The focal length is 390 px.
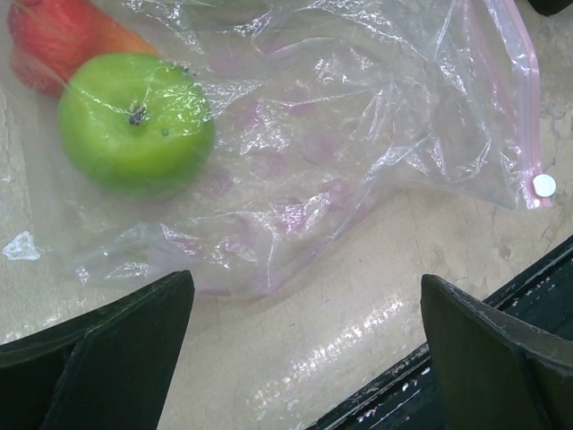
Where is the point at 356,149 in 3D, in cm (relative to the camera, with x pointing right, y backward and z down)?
(5.7, -30.4, -5.2)

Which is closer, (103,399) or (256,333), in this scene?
(103,399)

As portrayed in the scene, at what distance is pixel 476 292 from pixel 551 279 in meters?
0.084

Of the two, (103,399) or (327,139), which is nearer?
(103,399)

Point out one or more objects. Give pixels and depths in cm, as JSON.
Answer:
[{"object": "green apple", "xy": [135, 121], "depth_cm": 19.3}, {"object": "red fruit", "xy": [56, 40], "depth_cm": 20.9}]

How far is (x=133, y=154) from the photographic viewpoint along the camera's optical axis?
0.194 m

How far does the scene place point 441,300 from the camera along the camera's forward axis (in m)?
0.117

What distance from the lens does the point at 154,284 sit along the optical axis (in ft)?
0.416

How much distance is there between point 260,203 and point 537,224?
264 mm

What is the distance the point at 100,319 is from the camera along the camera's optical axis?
0.099m

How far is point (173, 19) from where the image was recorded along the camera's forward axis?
0.940ft

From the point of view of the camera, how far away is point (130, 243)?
24.8cm

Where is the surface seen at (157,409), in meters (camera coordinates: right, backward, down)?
(-0.039, -0.120, 0.059)

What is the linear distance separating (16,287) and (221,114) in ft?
0.531

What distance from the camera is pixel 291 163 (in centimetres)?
28.6

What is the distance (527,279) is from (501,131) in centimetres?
15.9

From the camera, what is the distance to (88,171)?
0.200 m

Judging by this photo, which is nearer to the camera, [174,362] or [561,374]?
[561,374]
